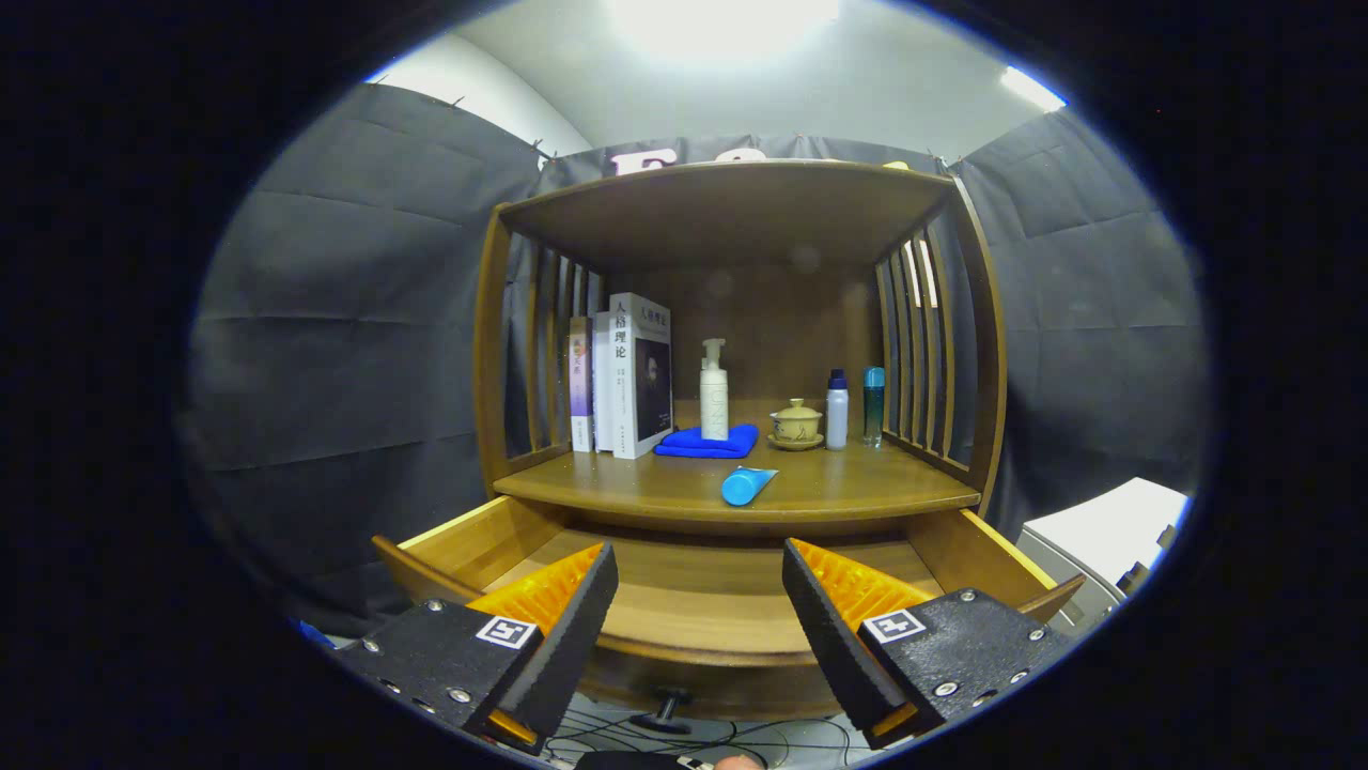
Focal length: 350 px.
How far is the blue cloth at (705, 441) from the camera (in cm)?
51.8
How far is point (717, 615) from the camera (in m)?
0.275
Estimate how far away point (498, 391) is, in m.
0.354
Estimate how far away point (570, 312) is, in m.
0.522
